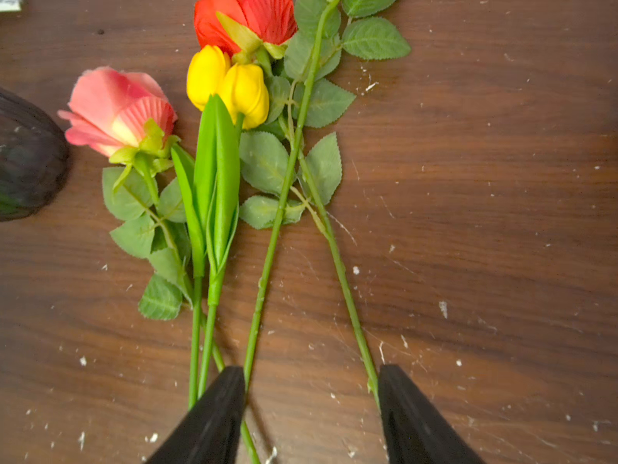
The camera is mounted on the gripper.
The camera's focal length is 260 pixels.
What do the fingertips have to move, sideways, up/down and forward/back, to reach the pink rose at pixel 116,100? Tell me briefly.
129 millimetres left, 83 millimetres up and 139 millimetres forward.
What do the fingertips have to move, sideways, up/down and forward/back, to reach the yellow tulip at pixel 209,63? Tell me briefly.
66 millimetres left, 106 millimetres up and 162 millimetres forward.
What do the fingertips have to move, sideways, up/down and forward/back, to reach the red rose at pixel 269,18? Tell me briefly.
22 millimetres left, 134 millimetres up and 178 millimetres forward.
